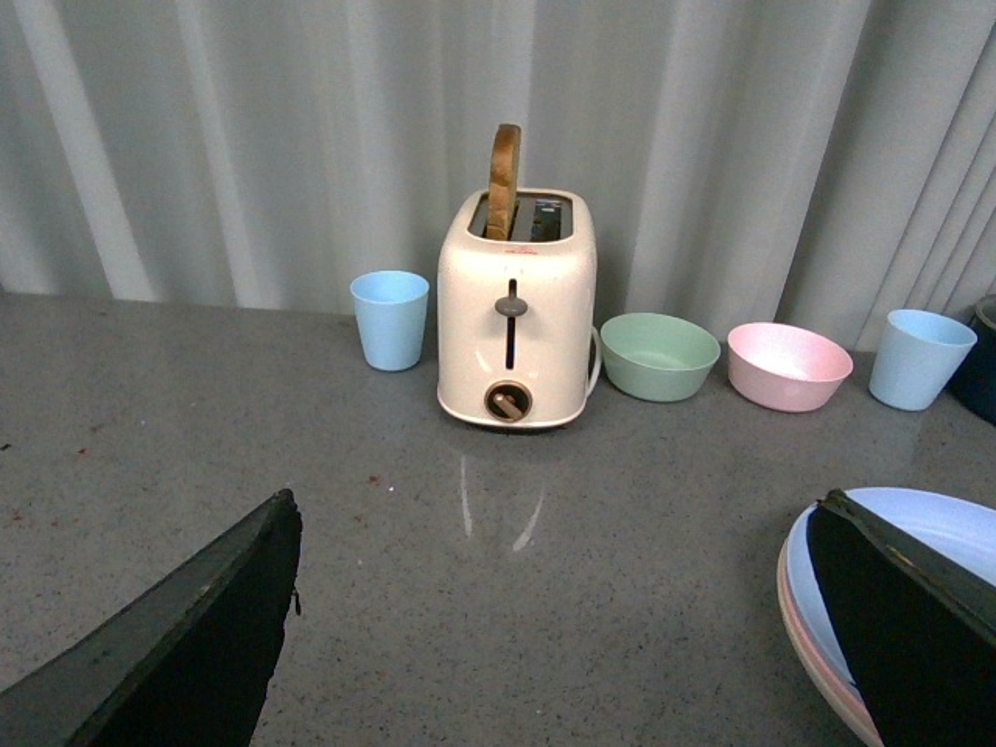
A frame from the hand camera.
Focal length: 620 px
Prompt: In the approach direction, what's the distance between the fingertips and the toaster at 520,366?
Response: 14.4 inches

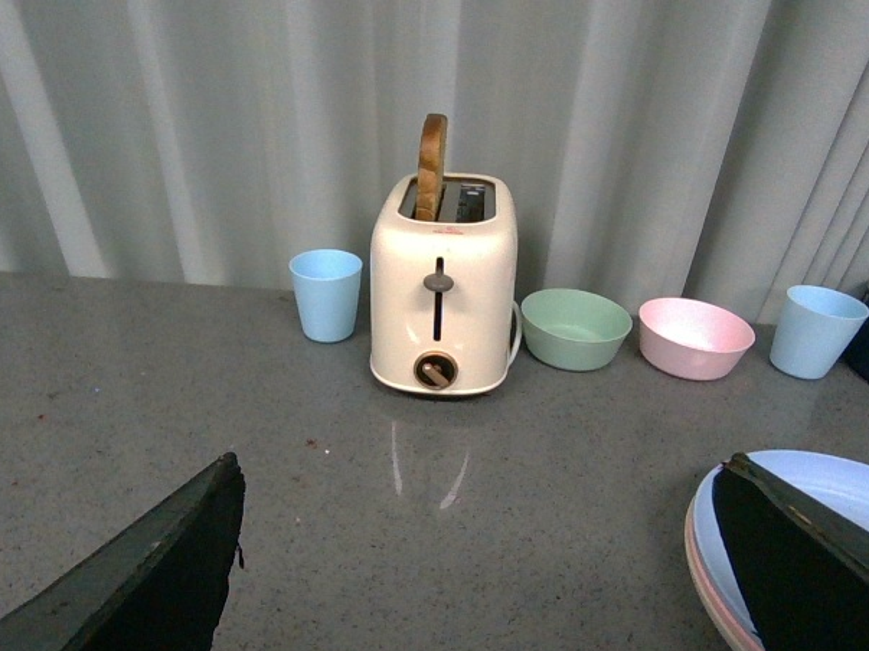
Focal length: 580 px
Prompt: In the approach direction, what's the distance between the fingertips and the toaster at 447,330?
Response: 14.4 inches

